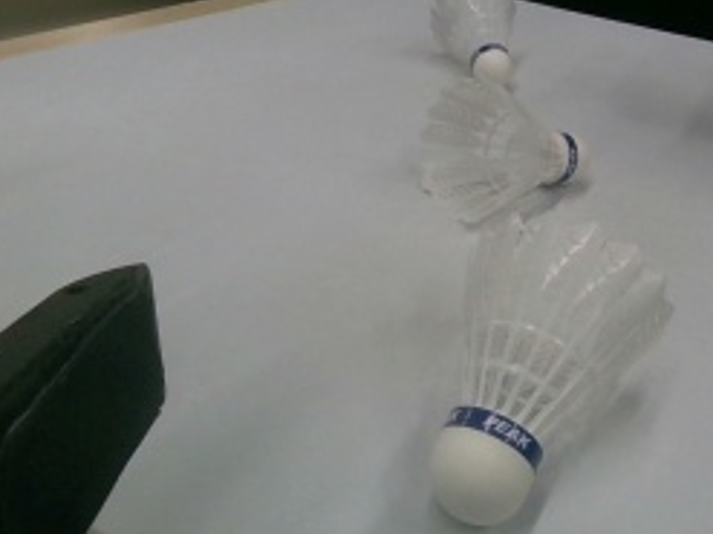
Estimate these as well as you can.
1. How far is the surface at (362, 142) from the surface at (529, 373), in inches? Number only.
8.1
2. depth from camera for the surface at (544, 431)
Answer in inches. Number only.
6.4
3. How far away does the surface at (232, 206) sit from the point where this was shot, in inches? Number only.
11.2
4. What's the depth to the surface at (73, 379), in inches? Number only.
2.8
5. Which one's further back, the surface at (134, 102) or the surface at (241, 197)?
surface at (134, 102)
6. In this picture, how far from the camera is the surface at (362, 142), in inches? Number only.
13.4
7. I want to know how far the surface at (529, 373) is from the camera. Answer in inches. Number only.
6.4
